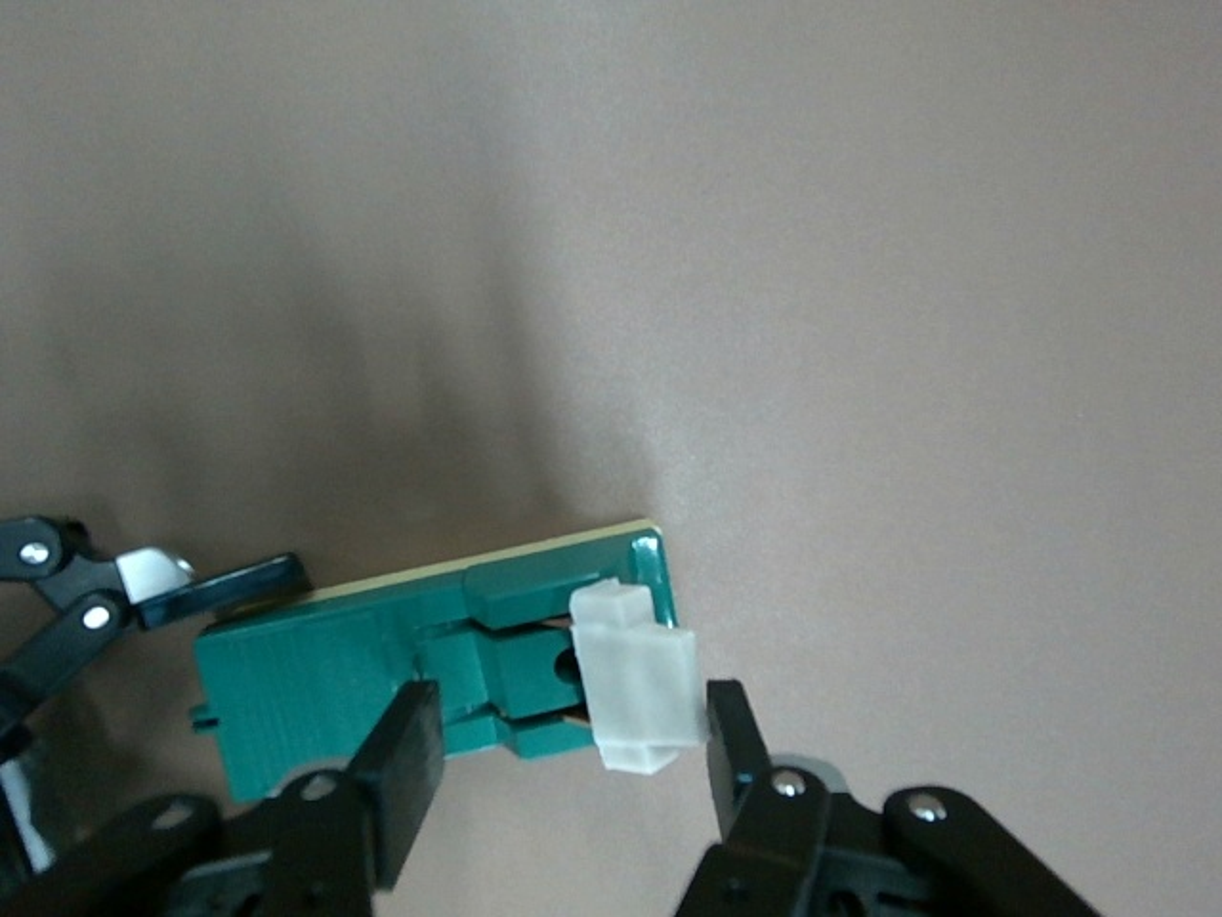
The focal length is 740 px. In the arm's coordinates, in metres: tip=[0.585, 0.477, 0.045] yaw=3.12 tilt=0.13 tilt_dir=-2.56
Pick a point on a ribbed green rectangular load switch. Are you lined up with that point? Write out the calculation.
Ribbed green rectangular load switch: pixel (298, 677)
Spot straight below the gripper: (564, 713)
Gap right in the image ≈ -0.066 m
Gap up in the image ≈ 0.006 m
Image right, in the arm's axes = (cos(yaw), sin(yaw)) = (cos(3.12), sin(3.12)) = (-1.000, 0.022)
Image up, in the arm's axes = (-sin(yaw), cos(yaw)) = (-0.022, -1.000)
Move = gap right · image right + gap up · image up = -0.066 · (-1.000, 0.022) + 0.006 · (-0.022, -1.000) = (0.066, -0.007) m
Goal = tip + move = (0.585, 0.477) + (0.066, -0.007) = (0.651, 0.470) m
Distance to move = √(0.066² + (-0.007)²) = 0.066 m
Lined up (within 0.02 m)? 0.066 ≥ 0.02, so no
